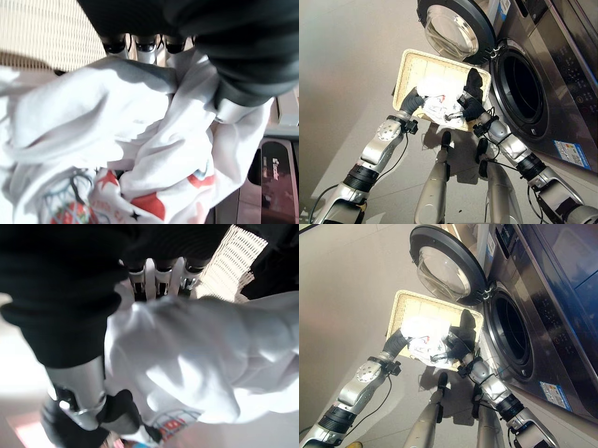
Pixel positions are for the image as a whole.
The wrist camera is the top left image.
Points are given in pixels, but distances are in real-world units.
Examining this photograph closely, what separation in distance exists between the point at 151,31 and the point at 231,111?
0.253 feet

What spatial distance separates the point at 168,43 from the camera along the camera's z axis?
116 millimetres

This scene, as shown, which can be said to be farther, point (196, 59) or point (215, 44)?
point (196, 59)

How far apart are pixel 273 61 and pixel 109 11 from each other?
0.07 m

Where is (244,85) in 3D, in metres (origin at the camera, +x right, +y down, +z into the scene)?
(0.049, -0.019, 0.079)

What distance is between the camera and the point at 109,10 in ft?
0.21

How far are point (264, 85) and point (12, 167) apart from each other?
220 mm

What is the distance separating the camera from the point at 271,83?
0.228ft

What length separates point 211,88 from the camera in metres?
0.11

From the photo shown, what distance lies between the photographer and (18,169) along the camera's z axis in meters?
0.14

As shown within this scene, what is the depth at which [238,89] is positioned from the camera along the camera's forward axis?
8.8 cm

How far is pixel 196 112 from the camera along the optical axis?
106 mm

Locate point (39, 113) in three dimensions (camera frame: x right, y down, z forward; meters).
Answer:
(-0.084, -0.005, 0.108)

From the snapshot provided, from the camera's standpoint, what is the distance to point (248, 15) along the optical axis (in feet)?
0.16

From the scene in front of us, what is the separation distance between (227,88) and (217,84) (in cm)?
1.2

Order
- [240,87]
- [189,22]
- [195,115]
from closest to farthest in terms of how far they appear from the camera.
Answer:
[189,22]
[240,87]
[195,115]

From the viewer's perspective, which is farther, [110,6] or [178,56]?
[178,56]

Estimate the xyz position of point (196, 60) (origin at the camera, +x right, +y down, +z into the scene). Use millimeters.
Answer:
(34, -47, 114)

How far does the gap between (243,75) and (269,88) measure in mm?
14

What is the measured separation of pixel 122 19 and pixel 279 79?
77 millimetres

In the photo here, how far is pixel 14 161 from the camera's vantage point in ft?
0.48

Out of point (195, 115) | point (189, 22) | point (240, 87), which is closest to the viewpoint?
point (189, 22)

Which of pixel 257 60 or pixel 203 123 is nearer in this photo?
pixel 257 60
